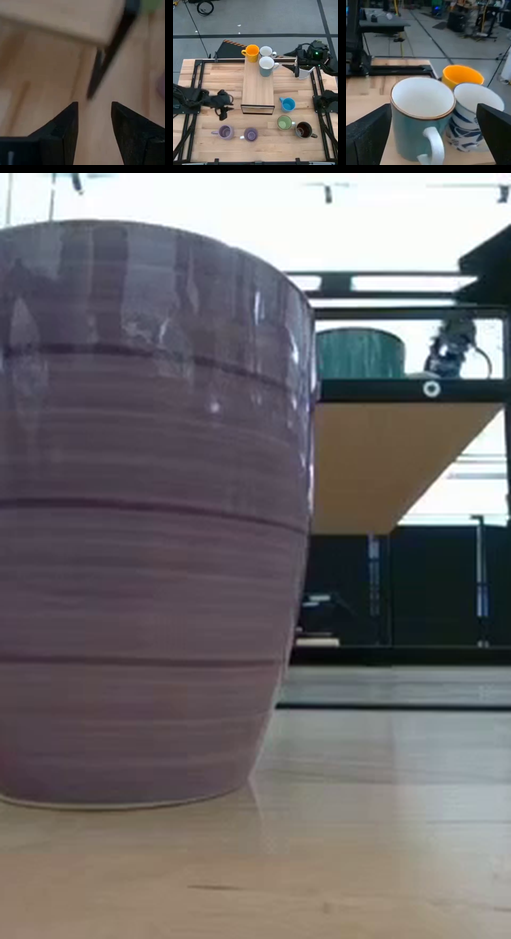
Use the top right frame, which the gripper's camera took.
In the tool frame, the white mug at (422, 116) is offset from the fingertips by 1 centimeter left, 5 centimeters down and 6 centimeters forward.
